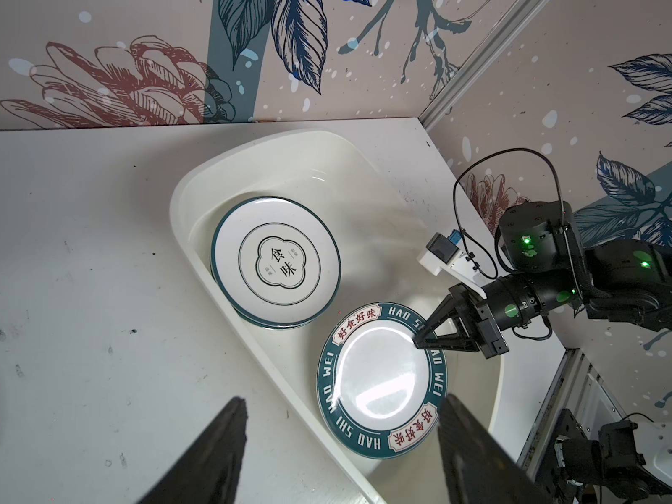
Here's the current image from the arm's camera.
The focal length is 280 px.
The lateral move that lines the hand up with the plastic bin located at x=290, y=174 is 78 mm to the left.
